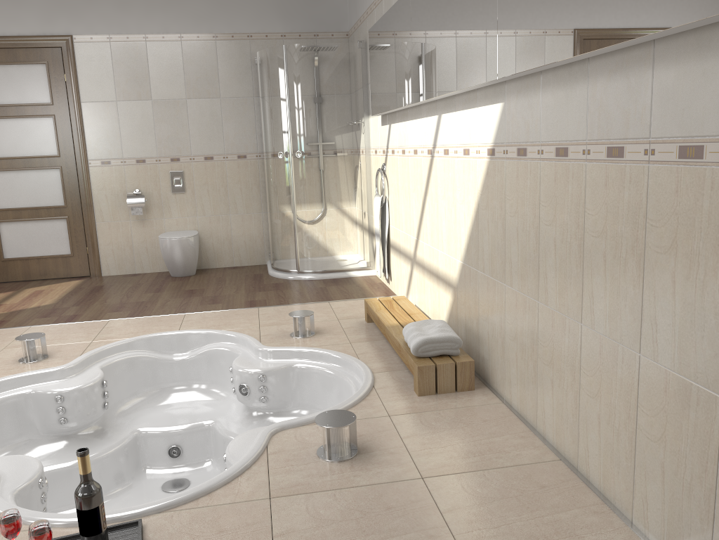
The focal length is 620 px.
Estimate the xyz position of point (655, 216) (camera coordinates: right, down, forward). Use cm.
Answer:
(74, -13, 157)

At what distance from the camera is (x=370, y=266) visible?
17.5ft

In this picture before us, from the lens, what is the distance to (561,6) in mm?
1783

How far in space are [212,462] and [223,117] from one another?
3.37 meters

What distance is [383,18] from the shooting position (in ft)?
13.0

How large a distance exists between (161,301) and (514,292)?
309cm

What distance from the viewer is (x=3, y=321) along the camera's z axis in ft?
14.1

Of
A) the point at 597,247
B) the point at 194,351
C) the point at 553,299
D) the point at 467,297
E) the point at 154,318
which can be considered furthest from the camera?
the point at 154,318

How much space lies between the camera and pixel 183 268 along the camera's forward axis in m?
5.55

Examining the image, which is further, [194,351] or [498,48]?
[194,351]

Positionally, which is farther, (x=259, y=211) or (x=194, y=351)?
(x=259, y=211)

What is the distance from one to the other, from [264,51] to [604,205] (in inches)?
156

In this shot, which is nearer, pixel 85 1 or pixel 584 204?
pixel 584 204

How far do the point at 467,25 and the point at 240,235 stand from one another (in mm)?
3836

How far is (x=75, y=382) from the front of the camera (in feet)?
10.6

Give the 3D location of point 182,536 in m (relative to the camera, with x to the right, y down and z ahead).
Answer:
(-0.51, 0.77, 1.80)

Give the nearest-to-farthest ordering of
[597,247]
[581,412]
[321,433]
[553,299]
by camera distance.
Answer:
[597,247], [581,412], [553,299], [321,433]

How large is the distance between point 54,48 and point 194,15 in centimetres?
124

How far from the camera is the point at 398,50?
3663 mm

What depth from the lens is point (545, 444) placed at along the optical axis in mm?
2247

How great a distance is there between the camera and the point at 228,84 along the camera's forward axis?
569 centimetres

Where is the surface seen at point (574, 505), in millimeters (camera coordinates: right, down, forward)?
(645, 706, 1865)

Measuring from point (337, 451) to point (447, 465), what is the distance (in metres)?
0.39
